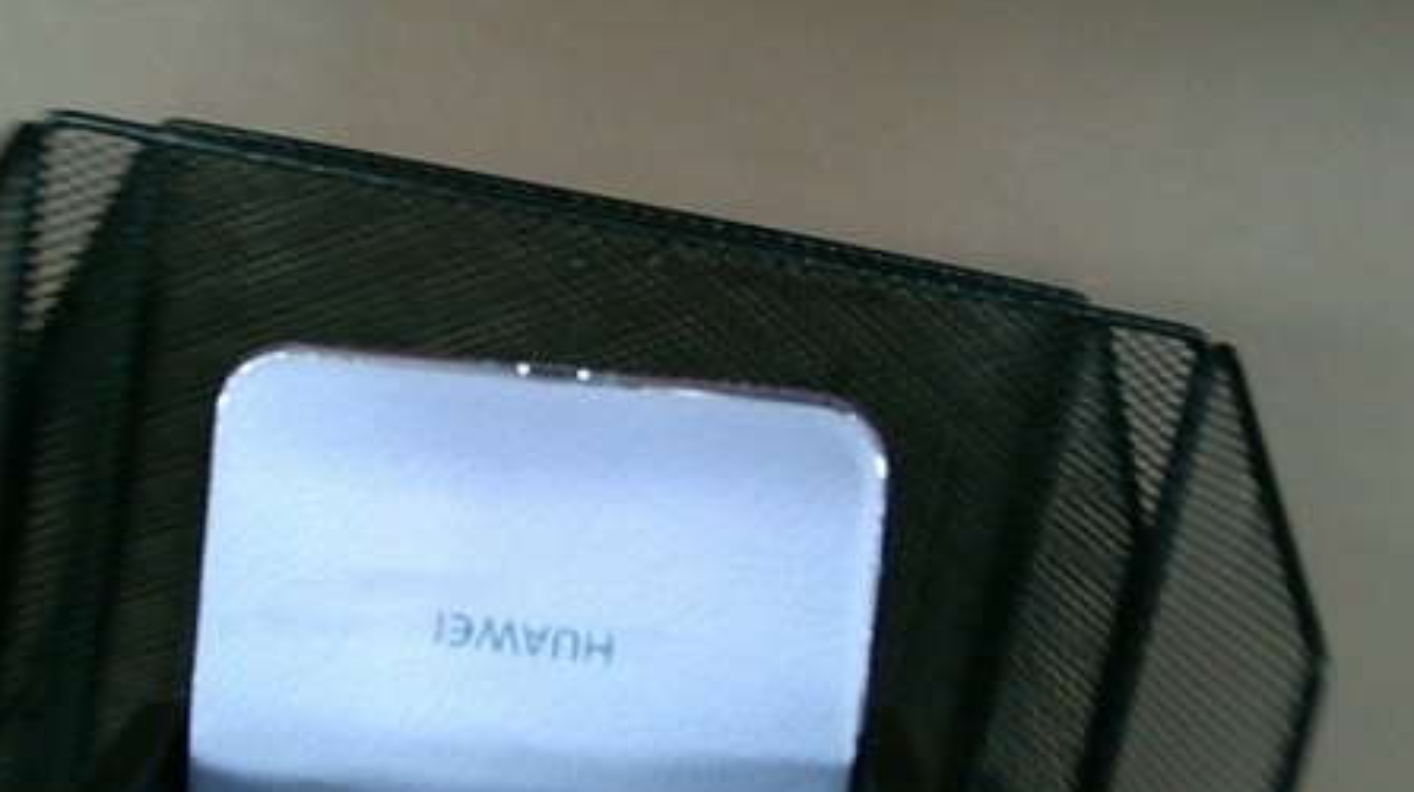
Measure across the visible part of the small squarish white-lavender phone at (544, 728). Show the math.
Real size ≈ 7.7 cm
Edges: (192, 700), (856, 753)
Size in the image = √((856 - 192)² + (753 - 700)²) = 666 px
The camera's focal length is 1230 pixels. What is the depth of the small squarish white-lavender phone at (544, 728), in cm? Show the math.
Distance from the camera = focal length × real size / size in the image = 1230 × 7.7 / 666 = 14.2 cm
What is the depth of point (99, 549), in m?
0.312
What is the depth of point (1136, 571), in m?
0.273
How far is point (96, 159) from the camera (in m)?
0.282
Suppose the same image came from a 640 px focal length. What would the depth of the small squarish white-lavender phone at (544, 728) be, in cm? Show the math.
Distance from the camera = focal length × real size / size in the image = 640 × 7.7 / 666 = 7.4 cm
